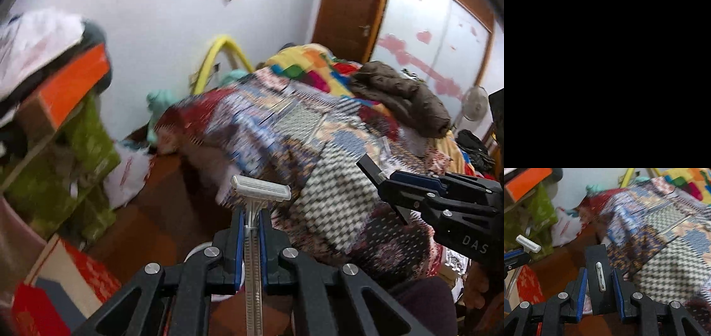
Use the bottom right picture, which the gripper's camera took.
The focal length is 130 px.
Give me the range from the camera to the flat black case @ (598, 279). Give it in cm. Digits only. 12.0
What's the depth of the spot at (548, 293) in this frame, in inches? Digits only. 31.2
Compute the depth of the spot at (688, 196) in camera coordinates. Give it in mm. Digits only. 604
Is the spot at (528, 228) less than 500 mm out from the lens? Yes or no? No.
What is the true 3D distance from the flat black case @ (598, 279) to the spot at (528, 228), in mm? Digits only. 741
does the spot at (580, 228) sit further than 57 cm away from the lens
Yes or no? Yes.
